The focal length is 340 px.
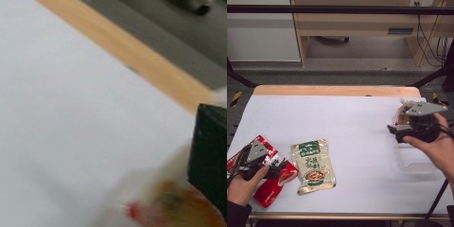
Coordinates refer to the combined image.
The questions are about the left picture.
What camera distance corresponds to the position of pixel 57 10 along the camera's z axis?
47.9cm

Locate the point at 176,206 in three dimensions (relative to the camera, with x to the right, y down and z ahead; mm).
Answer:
(40, 61, 241)

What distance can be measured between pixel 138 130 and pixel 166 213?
0.135 metres

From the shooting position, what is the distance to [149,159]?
1.166 feet

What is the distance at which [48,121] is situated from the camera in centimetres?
33.3

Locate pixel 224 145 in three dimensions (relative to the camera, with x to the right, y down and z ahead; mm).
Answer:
(24, 7, 84)

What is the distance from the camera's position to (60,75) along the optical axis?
0.379m

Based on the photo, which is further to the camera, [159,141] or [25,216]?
[159,141]

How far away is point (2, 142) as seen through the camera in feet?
0.976

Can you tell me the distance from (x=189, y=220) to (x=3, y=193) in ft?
0.465

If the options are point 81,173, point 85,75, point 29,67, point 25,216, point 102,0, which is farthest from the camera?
point 102,0

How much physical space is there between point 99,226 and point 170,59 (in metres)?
1.318

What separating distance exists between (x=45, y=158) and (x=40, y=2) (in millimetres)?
269

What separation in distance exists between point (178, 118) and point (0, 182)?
0.220 m

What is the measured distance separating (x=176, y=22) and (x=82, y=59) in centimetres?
143.2

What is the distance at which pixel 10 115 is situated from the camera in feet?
1.046

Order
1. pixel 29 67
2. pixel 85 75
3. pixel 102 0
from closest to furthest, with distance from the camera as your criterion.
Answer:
pixel 29 67, pixel 85 75, pixel 102 0

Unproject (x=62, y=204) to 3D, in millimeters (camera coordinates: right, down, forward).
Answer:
(-44, 78, 288)

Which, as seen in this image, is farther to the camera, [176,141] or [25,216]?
[176,141]

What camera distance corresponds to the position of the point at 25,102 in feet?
1.099

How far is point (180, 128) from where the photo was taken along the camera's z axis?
0.400 meters

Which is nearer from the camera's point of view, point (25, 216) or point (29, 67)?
point (25, 216)

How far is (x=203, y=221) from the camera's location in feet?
0.762
